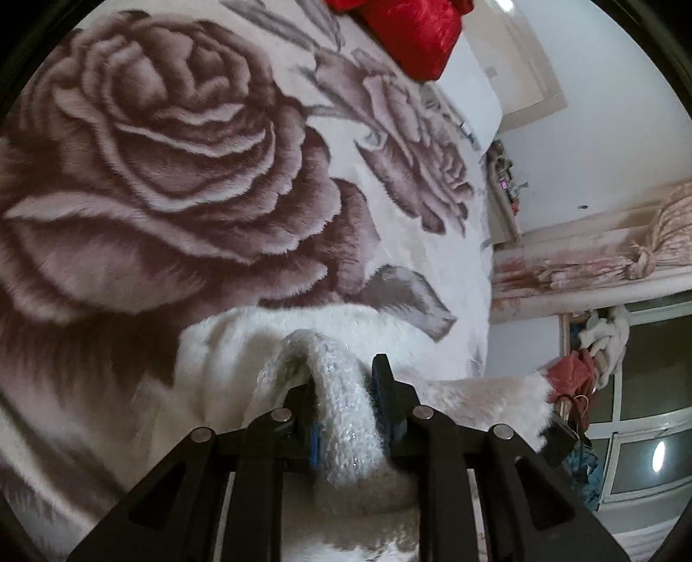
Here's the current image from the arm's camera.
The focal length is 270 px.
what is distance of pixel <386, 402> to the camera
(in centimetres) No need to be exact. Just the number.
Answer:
8
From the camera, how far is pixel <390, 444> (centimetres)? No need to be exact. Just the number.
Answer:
7
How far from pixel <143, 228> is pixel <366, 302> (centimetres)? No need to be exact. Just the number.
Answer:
22
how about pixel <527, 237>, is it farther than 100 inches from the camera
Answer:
No
